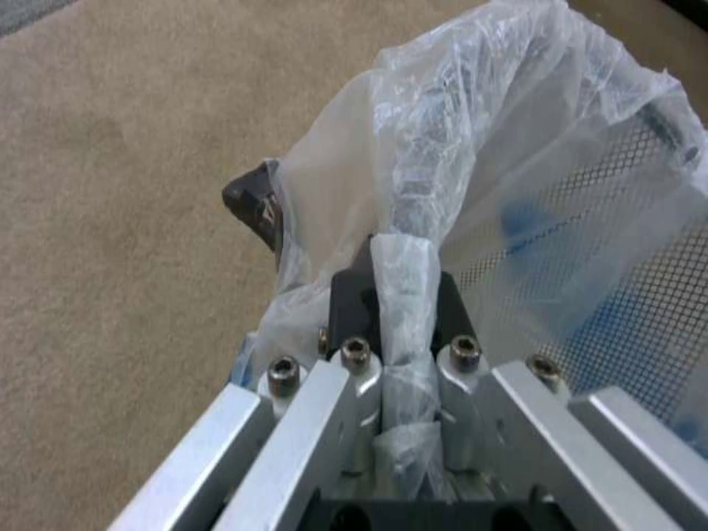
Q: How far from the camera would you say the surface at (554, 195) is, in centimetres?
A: It's roughly 20 centimetres from the lens.
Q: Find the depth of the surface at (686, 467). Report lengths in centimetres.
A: It's about 6 centimetres away.
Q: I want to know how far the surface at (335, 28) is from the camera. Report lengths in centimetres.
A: It's about 63 centimetres away.
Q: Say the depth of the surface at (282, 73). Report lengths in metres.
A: Its depth is about 0.55 metres.
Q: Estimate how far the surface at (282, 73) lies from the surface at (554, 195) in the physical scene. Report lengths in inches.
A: My estimate is 18 inches.
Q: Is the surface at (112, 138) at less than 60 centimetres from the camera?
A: Yes
